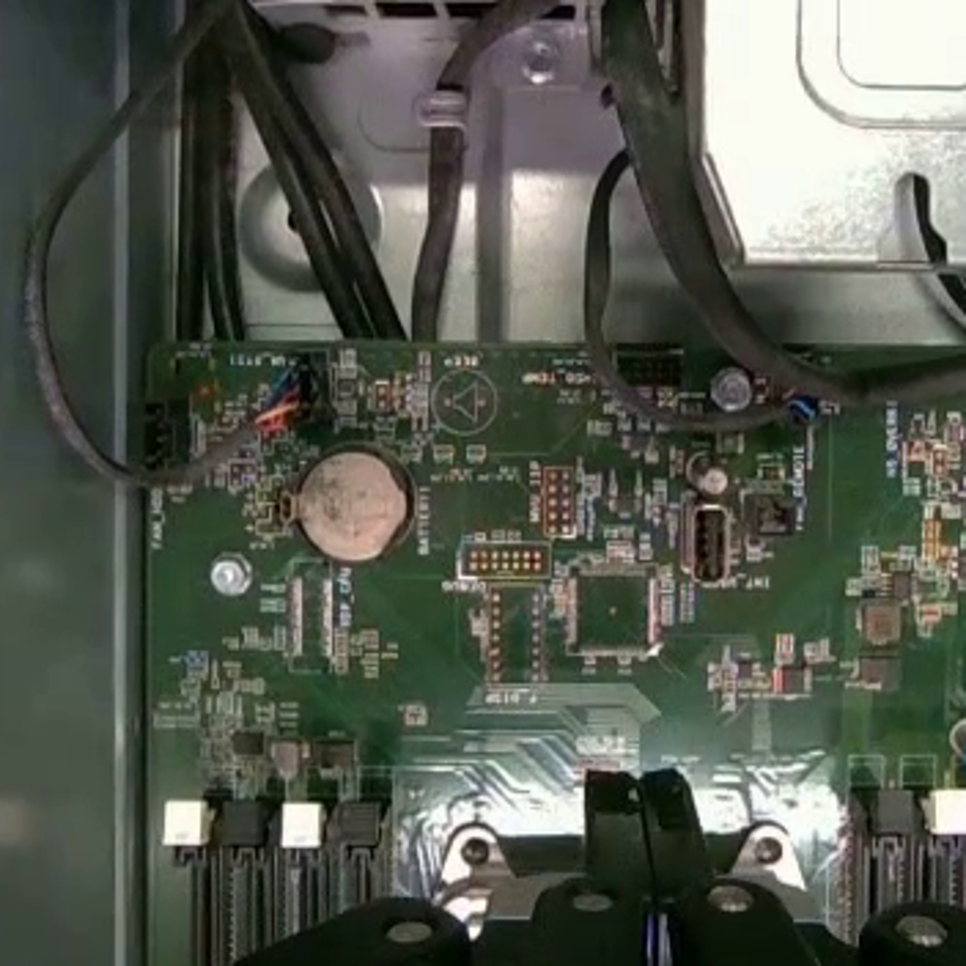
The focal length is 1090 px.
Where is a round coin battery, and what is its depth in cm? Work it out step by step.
Location: (349, 498)
Edge pixels: (312, 545), (397, 460)
Span in the image = √((397 - 312)² + (545 - 460)²) = 120 px
Real span ≈ 2.2 cm
Distance = focal length · real span / span in the image = 1090 · 2.2 / 120 = 20.0 cm
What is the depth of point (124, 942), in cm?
19.9
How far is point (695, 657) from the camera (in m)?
0.206
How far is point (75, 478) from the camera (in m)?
0.181
